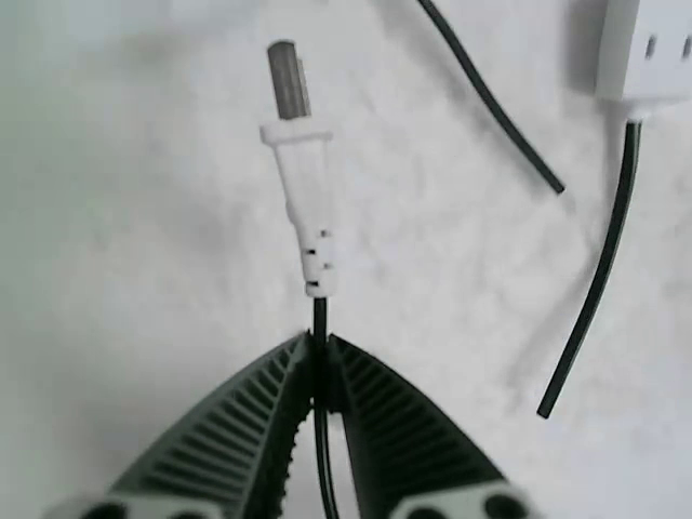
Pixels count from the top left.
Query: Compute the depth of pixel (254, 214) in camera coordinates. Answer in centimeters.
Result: Pixel (254, 214) lies at roughly 20.1 cm from the camera.
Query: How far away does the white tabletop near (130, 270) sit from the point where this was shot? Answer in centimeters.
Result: In this image, the depth of the white tabletop near (130, 270) is roughly 21.4 cm.
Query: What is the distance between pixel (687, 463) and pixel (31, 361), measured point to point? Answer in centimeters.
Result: The vector from pixel (687, 463) to pixel (31, 361) has a length of 32.7 cm.
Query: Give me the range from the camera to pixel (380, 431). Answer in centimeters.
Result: The depth at pixel (380, 431) is 9.8 cm.
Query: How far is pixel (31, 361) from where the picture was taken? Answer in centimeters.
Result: Measured from the camera, pixel (31, 361) is 23.6 cm away.
